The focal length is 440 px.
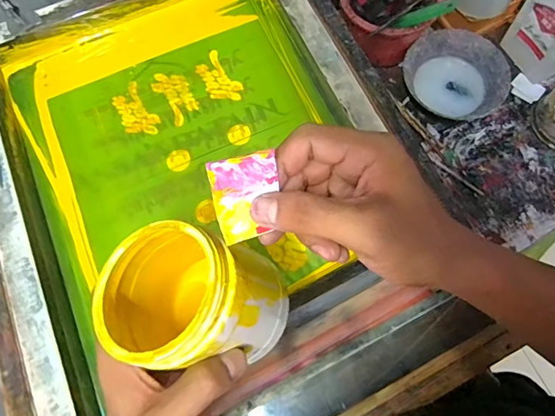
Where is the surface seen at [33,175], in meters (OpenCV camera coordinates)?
(-0.276, -0.041, 0.526)

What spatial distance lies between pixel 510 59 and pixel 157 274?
667mm

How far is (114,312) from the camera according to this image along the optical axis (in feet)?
0.93

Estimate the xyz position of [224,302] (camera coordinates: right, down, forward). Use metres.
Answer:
(-0.028, 0.051, 0.256)

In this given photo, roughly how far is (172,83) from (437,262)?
0.42 meters

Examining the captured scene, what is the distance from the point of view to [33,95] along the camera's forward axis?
1.814 feet

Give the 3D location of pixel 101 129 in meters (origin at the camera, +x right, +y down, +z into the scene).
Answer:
(-0.208, -0.097, 0.536)

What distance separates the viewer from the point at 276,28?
55.6 centimetres

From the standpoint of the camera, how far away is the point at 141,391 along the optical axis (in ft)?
0.92

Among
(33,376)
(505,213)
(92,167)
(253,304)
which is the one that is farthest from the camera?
(505,213)

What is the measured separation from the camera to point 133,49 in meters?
0.57

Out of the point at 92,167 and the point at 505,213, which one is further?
the point at 505,213

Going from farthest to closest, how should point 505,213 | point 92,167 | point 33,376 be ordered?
point 505,213 > point 92,167 > point 33,376

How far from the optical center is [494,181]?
0.64 metres

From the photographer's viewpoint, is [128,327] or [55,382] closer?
[128,327]

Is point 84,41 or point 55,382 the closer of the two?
point 55,382

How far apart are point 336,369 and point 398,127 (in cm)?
28.0

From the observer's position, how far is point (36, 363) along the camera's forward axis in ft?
1.43

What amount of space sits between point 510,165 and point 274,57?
0.39 meters

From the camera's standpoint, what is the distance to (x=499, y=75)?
626 millimetres

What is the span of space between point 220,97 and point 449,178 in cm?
35.5

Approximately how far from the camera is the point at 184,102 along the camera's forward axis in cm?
53.8

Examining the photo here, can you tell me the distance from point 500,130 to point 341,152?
531mm
